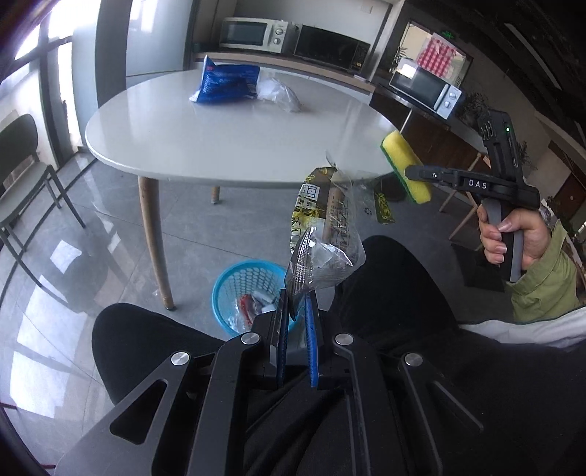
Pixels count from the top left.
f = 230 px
How far is the point at (386, 169) from me, looking through this camera (inches)? Tell me briefly.

Roughly 12.6 in.

Does the point at (263, 303) appear closer to the camera than the point at (275, 80) in this picture?

No

Let me know the depth of the point at (257, 293). Measure in inches. Tell me briefly.

31.6 in, roughly.

Assess if the point at (311, 60) is at a larger distance from the camera than the point at (236, 159).

Yes

